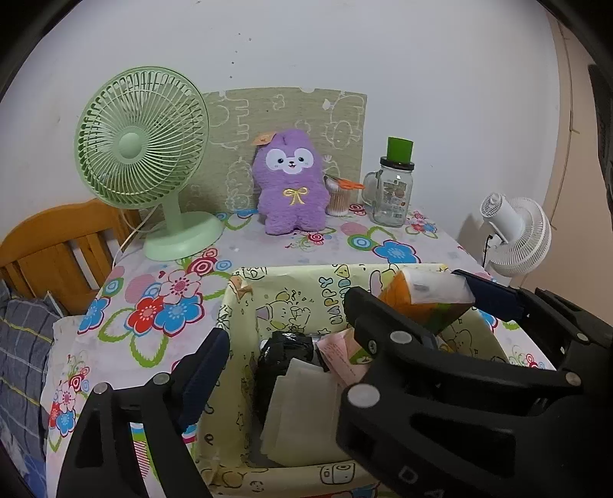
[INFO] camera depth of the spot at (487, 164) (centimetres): 57.5
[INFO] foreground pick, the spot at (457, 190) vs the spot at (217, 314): spot at (217, 314)
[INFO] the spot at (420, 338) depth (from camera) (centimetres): 7.0
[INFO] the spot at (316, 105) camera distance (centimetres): 42.5
